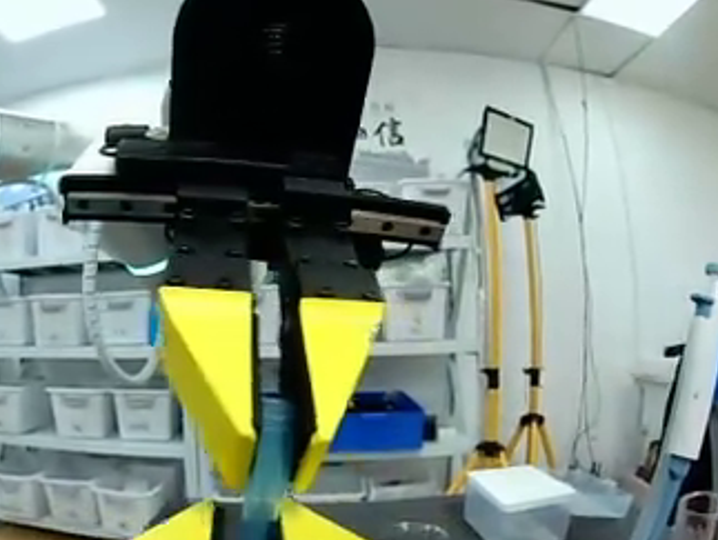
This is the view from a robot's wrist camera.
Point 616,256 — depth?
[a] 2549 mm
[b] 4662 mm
[a]
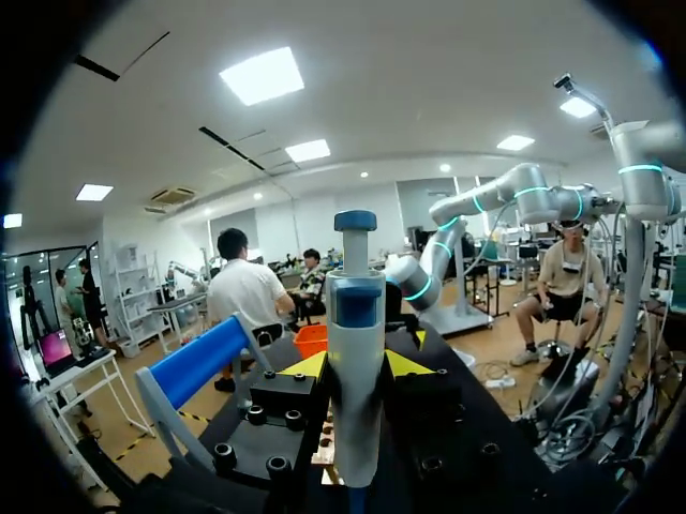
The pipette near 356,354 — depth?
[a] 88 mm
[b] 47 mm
[a]
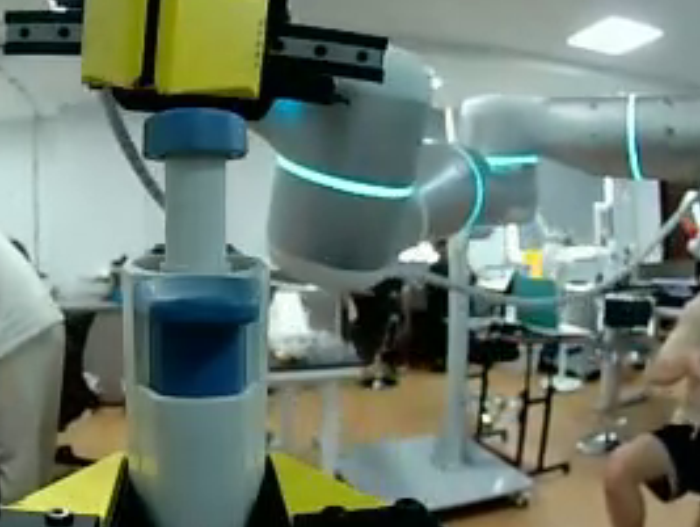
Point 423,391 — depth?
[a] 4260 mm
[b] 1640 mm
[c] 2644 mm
[a]
